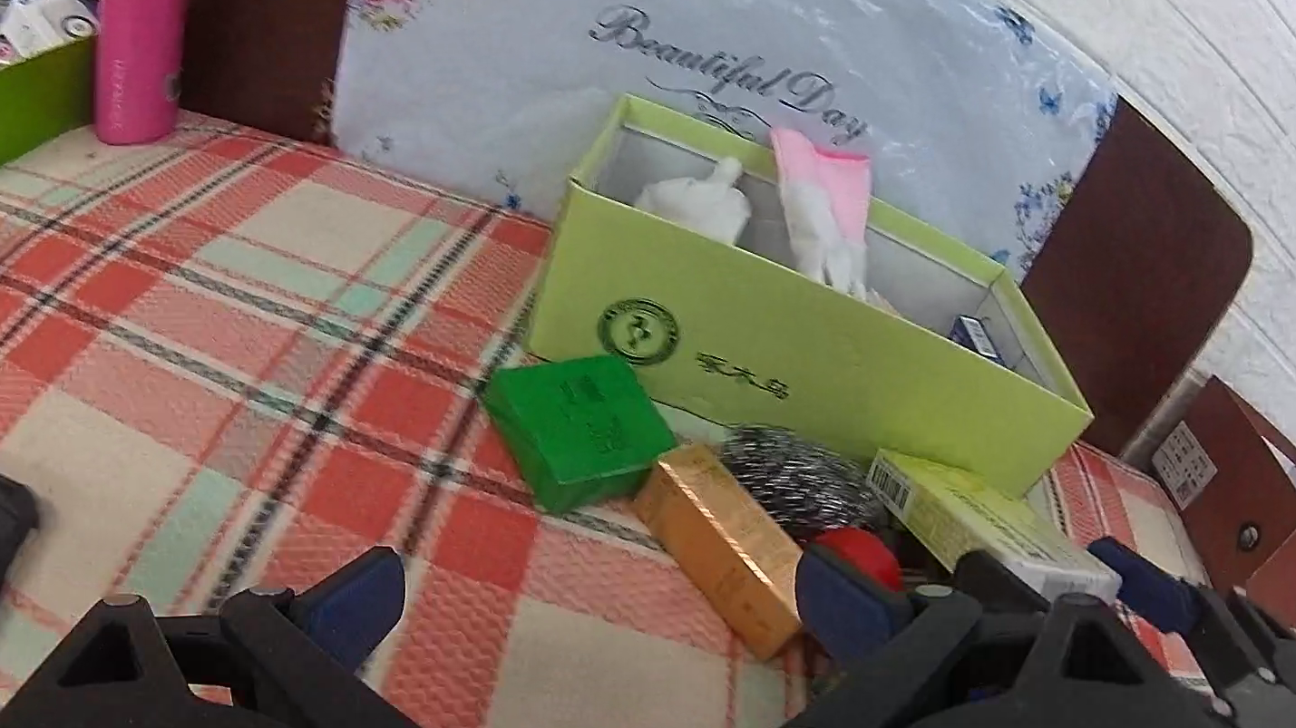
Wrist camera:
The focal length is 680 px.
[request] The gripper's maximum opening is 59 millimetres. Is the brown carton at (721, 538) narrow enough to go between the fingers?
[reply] Yes.
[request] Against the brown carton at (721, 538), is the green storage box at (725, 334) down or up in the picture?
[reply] Up.
